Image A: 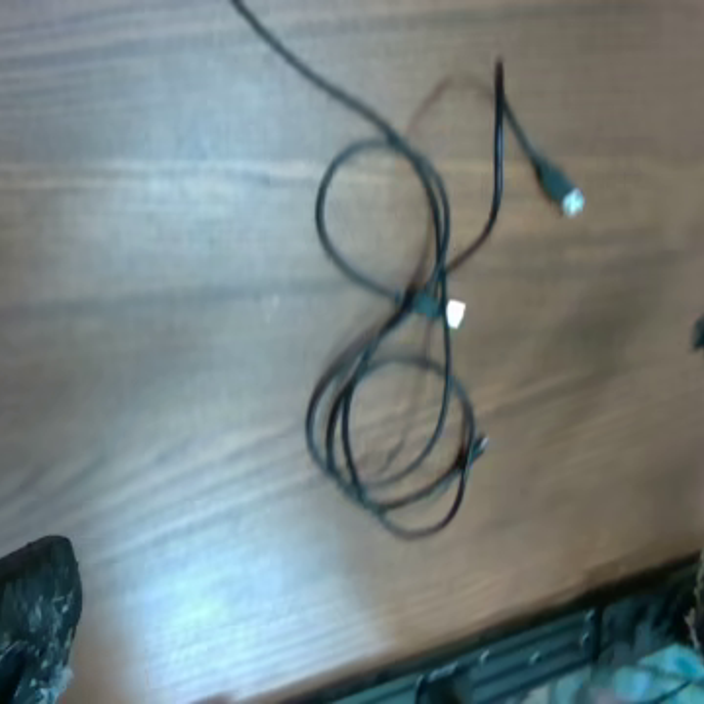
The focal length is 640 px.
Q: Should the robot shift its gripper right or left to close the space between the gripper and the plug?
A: right
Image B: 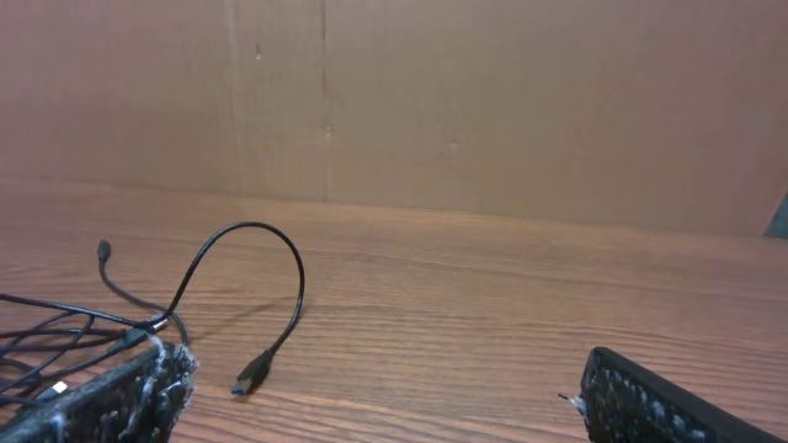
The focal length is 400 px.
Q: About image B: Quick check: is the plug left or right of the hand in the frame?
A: left
